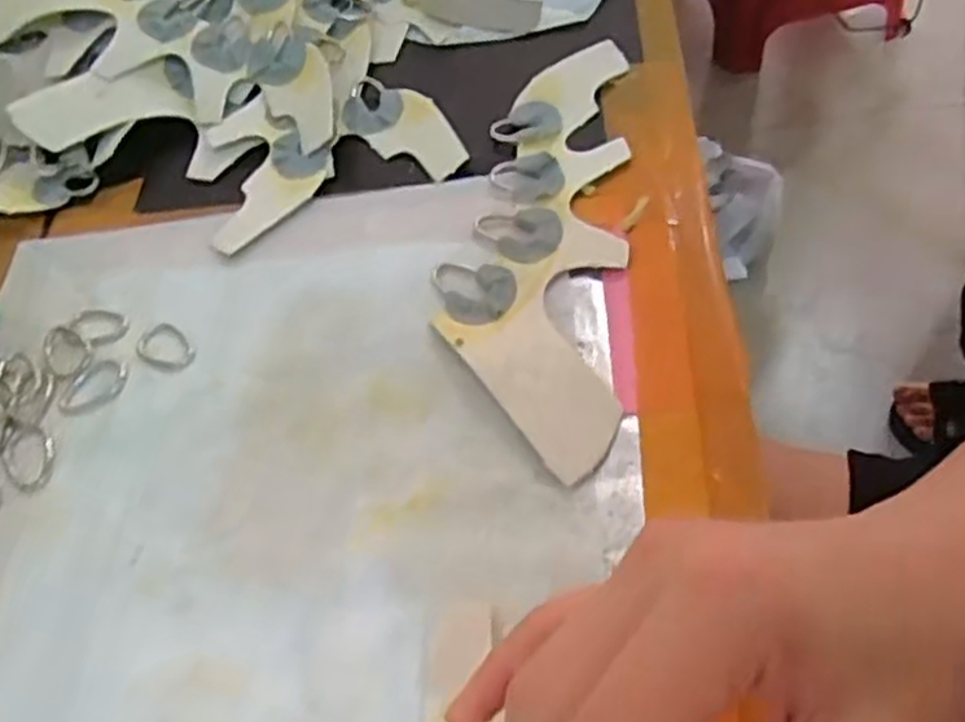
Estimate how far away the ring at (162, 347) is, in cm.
38.7
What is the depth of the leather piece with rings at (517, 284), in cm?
40.4
